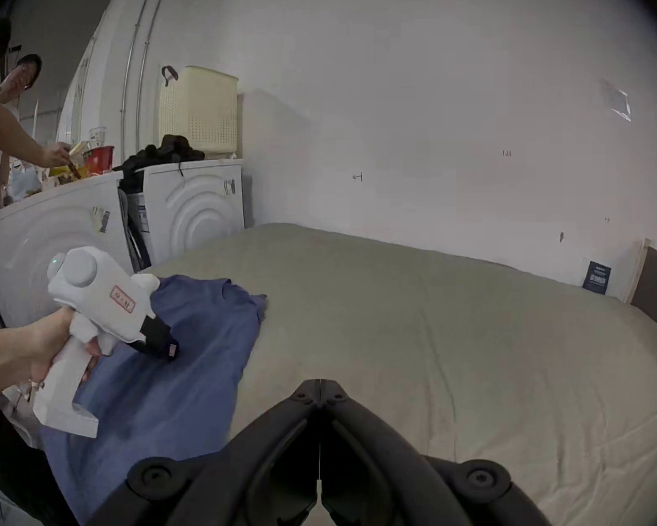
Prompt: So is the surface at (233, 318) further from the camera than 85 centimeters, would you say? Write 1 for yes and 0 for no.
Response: 0

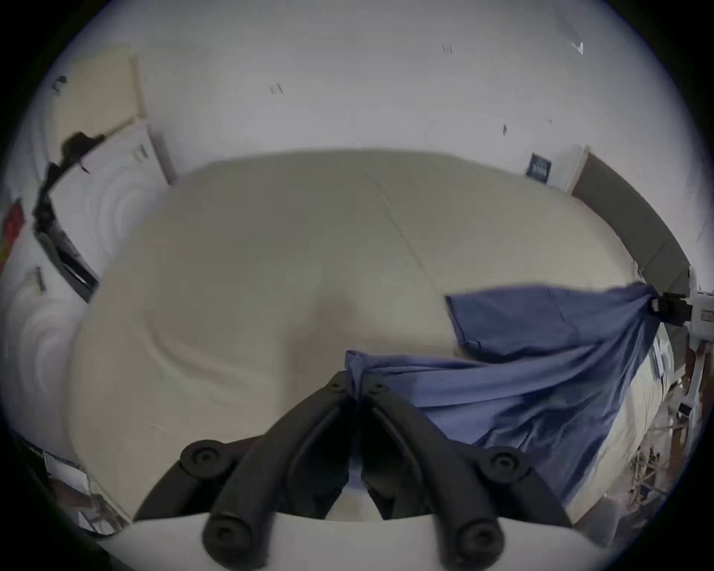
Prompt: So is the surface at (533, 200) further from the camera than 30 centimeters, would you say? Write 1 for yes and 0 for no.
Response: 1

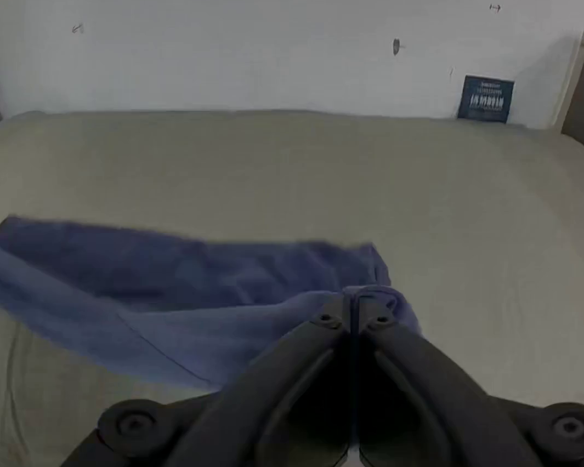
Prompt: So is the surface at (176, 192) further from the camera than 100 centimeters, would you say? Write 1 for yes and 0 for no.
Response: 0

